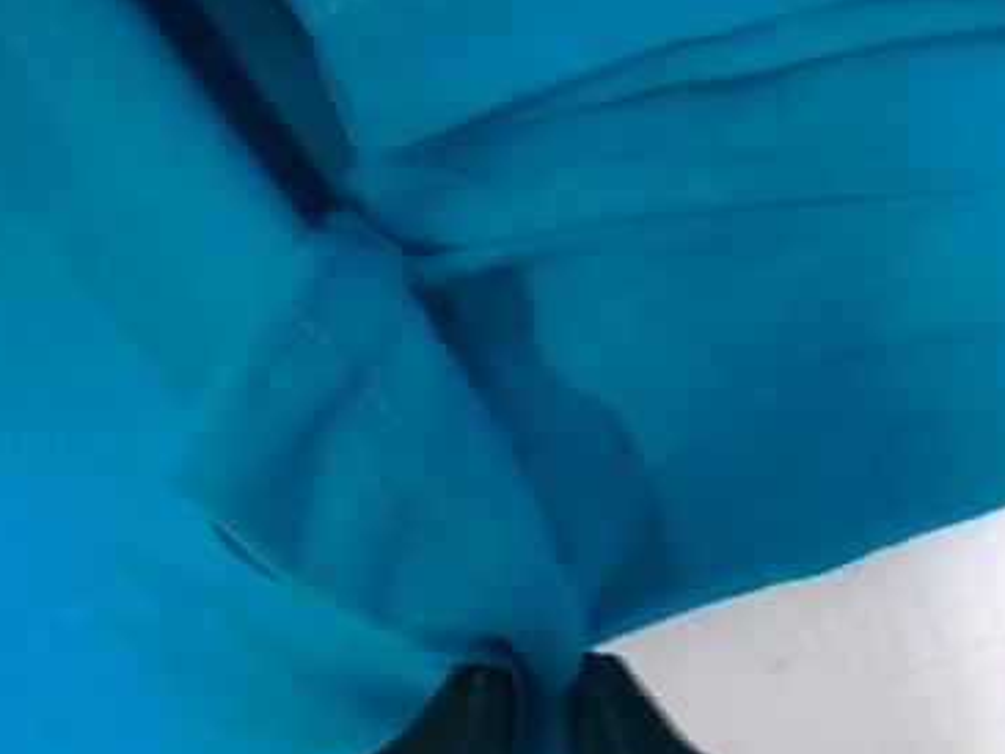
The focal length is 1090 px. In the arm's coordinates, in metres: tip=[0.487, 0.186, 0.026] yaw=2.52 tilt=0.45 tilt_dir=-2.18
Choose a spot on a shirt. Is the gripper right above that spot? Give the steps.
Shirt: at (9, 356)
Going straight down, the gripper lands at: (546, 667)
Offset right in the image ≈ -0.077 m
Offset up in the image ≈ 0.040 m
Image right, in the arm's axes = (cos(yaw), sin(yaw)) = (cos(2.52), sin(2.52)) = (-0.813, 0.582)
Image up, in the arm's axes = (-sin(yaw), cos(yaw)) = (-0.582, -0.813)
Move = offset right × image right + offset up × image up = -0.077 × (-0.813, 0.582) + 0.040 × (-0.582, -0.813) = (0.039, -0.077) m
New position = tip + move = (0.487, 0.186) + (0.039, -0.077) = (0.526, 0.109) m
Length of the move = √(0.039² + (-0.077)²) = 0.086 m
Lined up (within 0.02 m)? 0.086 ≥ 0.02, so no
